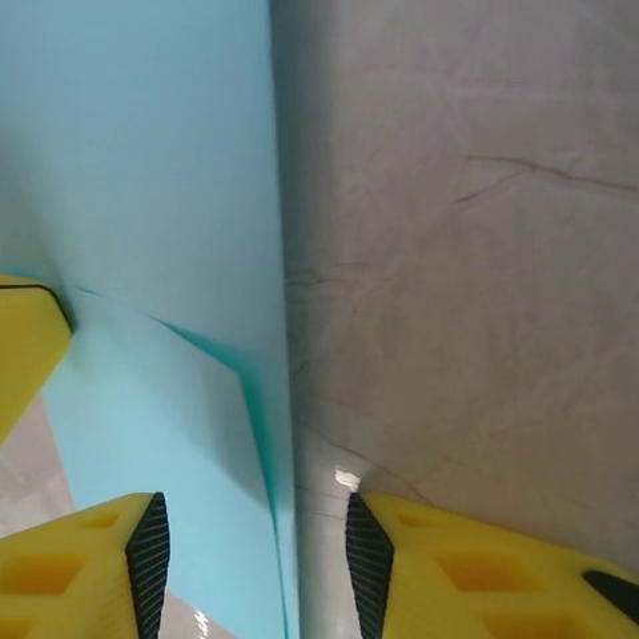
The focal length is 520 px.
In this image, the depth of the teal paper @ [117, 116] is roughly 9 centimetres.
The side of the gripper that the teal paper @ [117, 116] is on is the left.
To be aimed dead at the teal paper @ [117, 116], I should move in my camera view up.
